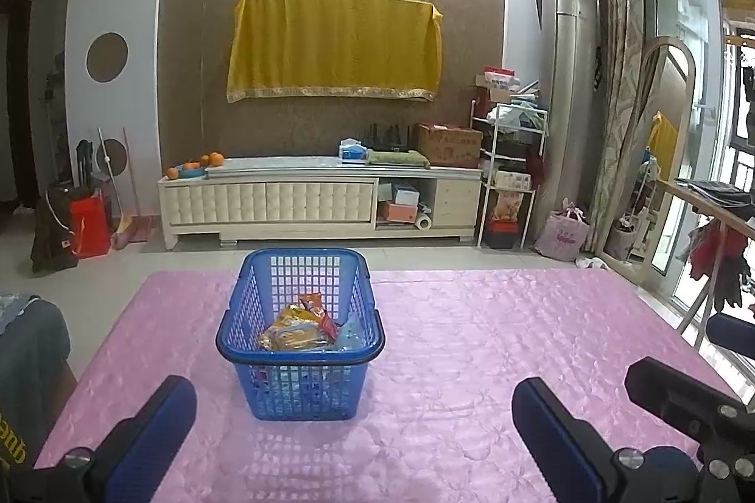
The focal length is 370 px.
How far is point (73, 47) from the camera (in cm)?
147.0
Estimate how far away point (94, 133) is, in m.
1.733
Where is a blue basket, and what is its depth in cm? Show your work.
Position in the image: (286, 385)
Edge pixels: (217, 334), (384, 334)
Span in pixels = 384 − 217 = 167 px
Physical span ≈ 18.0 cm
Depth = focal length × physical span ÷ span in pixels = 370 × 18.0 ÷ 167 = 39.9 cm
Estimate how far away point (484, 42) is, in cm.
182.3
